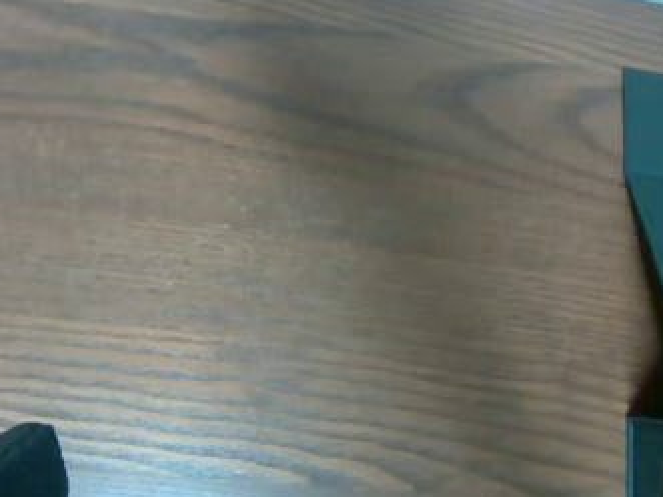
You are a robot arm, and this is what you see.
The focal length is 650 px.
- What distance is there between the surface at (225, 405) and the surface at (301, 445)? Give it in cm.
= 5.0
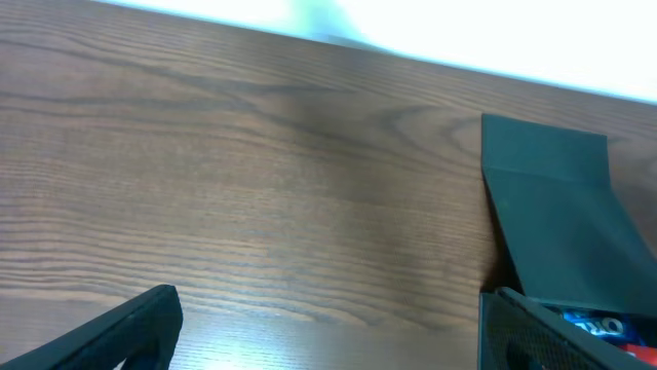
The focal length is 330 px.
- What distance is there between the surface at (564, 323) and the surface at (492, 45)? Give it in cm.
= 48.1
